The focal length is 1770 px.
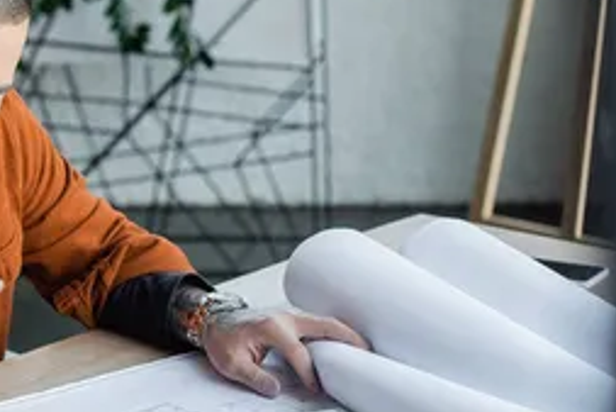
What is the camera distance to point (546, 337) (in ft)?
4.88

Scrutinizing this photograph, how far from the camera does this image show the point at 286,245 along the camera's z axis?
4.15 m

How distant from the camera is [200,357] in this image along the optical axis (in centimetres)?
156

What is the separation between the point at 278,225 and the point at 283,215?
8cm

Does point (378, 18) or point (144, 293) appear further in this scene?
point (378, 18)

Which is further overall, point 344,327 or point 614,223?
point 344,327

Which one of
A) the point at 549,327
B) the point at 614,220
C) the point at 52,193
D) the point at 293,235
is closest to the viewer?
the point at 614,220

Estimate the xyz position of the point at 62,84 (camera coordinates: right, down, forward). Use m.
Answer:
(-0.61, -0.30, 4.40)

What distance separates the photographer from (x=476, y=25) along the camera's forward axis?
14.2ft

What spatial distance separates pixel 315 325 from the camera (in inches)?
59.7

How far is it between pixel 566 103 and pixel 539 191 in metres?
0.23

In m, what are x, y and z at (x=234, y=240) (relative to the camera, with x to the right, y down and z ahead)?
(-0.17, 0.08, 4.18)

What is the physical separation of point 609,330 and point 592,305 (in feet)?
4.08

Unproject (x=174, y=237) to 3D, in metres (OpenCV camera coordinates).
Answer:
(-0.32, 0.08, 4.20)

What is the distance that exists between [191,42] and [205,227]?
55cm

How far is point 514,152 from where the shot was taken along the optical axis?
14.2 feet

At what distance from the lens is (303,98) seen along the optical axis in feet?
13.9

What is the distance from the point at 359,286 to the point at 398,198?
2.91 metres

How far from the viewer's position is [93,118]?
14.5ft

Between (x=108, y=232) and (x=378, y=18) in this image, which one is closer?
(x=108, y=232)

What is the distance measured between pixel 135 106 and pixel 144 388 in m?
2.96

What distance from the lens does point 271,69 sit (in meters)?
4.19

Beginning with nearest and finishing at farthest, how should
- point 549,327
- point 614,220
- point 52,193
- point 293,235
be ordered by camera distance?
point 614,220
point 549,327
point 52,193
point 293,235
